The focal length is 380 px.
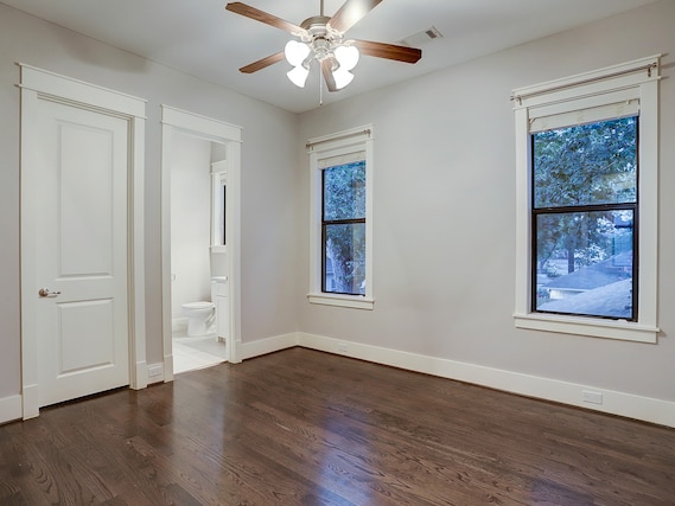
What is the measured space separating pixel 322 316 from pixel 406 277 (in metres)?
1.33

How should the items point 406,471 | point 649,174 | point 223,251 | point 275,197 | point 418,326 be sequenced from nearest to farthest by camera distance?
point 406,471
point 649,174
point 418,326
point 275,197
point 223,251

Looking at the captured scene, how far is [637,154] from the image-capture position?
292 cm

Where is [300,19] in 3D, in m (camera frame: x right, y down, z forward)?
(-0.29, -1.81, 2.97)

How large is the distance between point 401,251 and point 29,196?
3.28 meters

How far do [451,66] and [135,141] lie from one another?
306cm

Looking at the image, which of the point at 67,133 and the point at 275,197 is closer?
the point at 67,133

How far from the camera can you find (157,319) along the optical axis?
3.62 metres

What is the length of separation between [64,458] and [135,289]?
1.48 m

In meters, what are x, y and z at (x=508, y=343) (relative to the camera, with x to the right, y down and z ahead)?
(1.52, 0.80, 3.43)

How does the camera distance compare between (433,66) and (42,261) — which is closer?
(42,261)

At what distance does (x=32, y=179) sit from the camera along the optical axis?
2872mm

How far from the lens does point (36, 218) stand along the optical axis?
2903 mm

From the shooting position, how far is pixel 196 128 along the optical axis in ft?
12.9

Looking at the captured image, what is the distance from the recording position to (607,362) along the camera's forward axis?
9.77 feet

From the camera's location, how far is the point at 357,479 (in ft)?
6.97

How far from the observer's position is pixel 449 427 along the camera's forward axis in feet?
9.09

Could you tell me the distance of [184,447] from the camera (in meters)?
2.45

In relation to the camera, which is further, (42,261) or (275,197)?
(275,197)

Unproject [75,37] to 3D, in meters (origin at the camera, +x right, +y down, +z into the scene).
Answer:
(-2.13, -1.76, 3.09)

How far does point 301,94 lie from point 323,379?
3154 millimetres

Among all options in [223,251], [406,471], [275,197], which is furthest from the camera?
[223,251]

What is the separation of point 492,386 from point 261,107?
12.9ft
